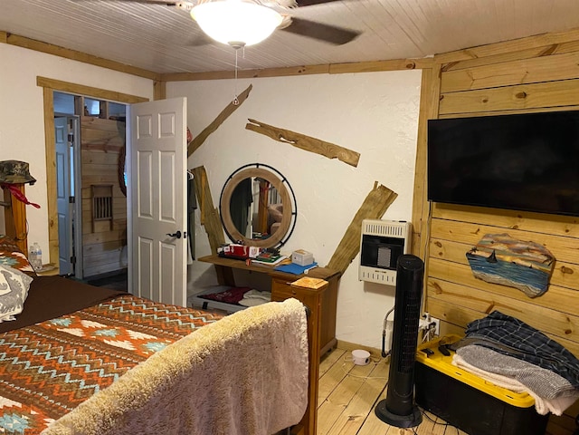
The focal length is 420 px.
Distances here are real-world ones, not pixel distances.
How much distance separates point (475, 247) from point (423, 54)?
54.7 inches

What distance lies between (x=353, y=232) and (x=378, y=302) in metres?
0.59

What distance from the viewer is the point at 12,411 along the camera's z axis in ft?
4.25

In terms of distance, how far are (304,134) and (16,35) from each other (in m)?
2.20

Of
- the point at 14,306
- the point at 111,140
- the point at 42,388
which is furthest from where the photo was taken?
the point at 111,140

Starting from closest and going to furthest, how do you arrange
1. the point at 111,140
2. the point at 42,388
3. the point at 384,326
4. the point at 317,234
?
the point at 42,388, the point at 384,326, the point at 317,234, the point at 111,140

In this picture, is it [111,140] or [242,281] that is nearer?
[242,281]

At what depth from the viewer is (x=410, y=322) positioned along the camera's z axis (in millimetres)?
2449

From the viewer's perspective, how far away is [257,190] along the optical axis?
3773 mm

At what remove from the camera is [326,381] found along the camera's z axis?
296cm

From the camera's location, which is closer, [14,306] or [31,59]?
[14,306]

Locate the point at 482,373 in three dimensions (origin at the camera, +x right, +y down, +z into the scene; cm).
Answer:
(107, 87, 230)

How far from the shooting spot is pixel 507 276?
2.59 meters

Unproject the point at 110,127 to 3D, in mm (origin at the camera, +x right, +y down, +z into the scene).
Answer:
(-2266, -1142, 5266)

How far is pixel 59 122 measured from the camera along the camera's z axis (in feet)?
16.5

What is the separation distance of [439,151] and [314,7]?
4.14ft

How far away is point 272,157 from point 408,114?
4.00 feet

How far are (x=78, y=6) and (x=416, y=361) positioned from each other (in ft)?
9.33

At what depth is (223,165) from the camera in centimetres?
395

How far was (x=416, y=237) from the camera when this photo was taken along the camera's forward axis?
10.2 ft

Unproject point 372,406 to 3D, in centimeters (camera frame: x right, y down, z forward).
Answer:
(54, 122, 269)

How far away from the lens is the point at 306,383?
1.73 metres

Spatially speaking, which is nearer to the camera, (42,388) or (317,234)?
(42,388)
